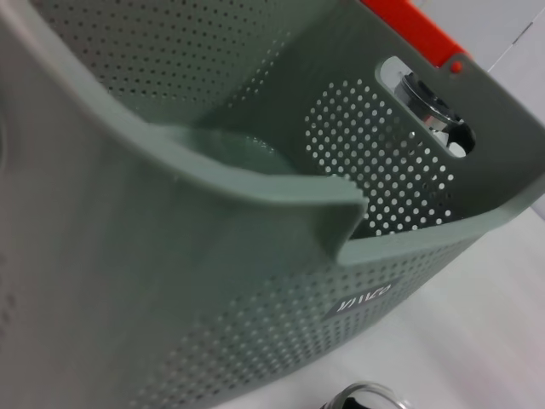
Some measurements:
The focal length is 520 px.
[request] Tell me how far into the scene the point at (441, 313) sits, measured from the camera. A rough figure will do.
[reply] It's about 49 centimeters away.
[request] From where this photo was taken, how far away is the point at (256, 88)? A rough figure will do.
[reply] About 49 centimeters.
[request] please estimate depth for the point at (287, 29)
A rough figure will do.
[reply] Estimated at 45 centimeters.
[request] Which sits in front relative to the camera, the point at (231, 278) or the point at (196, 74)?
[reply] That's the point at (231, 278).
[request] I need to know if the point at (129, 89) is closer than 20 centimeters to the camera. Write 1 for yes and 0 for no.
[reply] 0
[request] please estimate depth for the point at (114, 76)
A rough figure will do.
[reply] Close to 39 centimeters.
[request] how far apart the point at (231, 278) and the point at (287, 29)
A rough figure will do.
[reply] 33 centimeters
